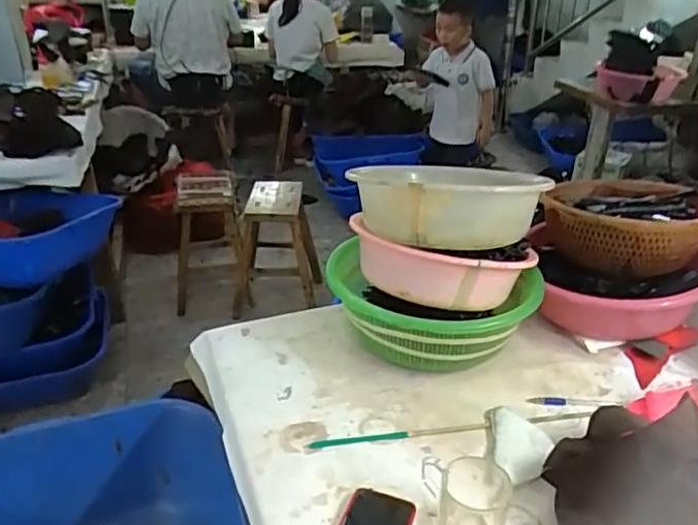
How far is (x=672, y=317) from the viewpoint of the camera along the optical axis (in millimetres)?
928

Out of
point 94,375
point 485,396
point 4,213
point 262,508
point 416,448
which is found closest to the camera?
point 262,508

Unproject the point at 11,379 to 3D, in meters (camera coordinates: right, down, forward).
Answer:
(-0.988, 0.344, 1.795)

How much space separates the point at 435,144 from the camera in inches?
109.44

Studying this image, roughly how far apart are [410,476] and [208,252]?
1.91 meters

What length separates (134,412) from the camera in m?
0.96

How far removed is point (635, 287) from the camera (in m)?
0.94

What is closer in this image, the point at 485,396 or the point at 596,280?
the point at 485,396

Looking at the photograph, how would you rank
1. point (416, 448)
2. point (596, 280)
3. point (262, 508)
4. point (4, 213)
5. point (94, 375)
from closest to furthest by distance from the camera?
point (262, 508) → point (416, 448) → point (596, 280) → point (94, 375) → point (4, 213)

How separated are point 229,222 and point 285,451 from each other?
1.85 metres

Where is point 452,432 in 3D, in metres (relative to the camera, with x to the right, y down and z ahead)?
(0.140, 0.229, 0.810)

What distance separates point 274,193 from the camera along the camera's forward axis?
215.5 centimetres

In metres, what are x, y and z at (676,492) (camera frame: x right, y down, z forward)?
(0.332, 0.233, 0.602)

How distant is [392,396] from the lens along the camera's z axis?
2.864 ft

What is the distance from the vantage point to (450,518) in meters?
0.68

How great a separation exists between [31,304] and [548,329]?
1.32 m

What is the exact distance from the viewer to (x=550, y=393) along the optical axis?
0.87 metres

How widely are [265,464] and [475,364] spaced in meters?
0.35

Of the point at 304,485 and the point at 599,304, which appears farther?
the point at 599,304

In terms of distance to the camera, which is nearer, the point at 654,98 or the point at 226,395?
the point at 226,395

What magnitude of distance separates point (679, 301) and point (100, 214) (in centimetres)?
156.4

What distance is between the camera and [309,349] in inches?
38.19

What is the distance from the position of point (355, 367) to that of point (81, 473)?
1.450 ft
